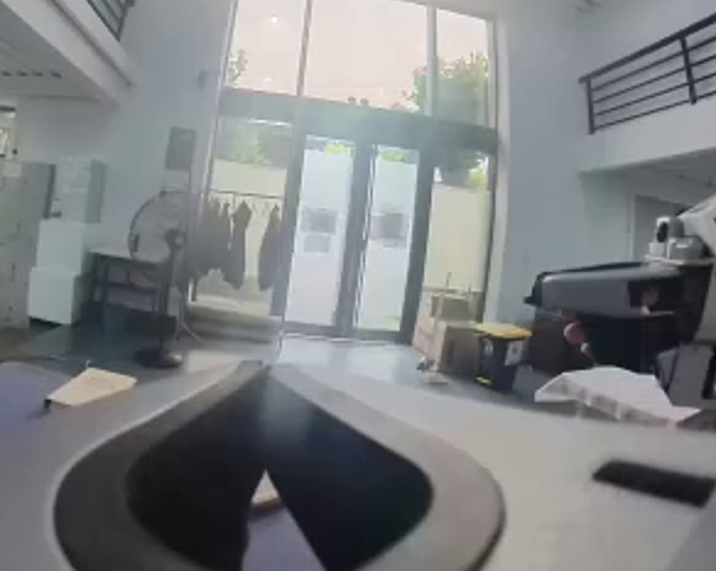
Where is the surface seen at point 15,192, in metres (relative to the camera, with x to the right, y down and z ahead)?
(-3.417, -0.765, 2.656)

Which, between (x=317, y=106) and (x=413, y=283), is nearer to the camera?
(x=317, y=106)

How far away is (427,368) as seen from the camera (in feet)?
12.98

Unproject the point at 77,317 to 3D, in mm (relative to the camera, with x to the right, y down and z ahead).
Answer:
(-2762, 470, 3123)

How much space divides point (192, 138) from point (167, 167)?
427mm

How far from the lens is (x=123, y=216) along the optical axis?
11.164 ft

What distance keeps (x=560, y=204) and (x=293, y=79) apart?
395.3 cm

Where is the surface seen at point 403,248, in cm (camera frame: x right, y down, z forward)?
(56.5, -44.3, 467.9)

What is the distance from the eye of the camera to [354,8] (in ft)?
13.16

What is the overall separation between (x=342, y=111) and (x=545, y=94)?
299.1cm

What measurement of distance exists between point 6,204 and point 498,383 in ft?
17.36

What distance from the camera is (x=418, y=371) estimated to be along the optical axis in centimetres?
396.3

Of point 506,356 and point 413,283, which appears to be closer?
point 506,356

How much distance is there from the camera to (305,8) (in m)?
3.80

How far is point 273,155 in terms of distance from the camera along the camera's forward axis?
3996 mm

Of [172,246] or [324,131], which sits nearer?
[172,246]

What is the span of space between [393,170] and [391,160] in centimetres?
12.6

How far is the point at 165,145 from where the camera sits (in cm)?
339.6

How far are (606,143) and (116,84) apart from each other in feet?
20.02

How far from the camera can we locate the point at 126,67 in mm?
2841

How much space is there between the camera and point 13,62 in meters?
2.29
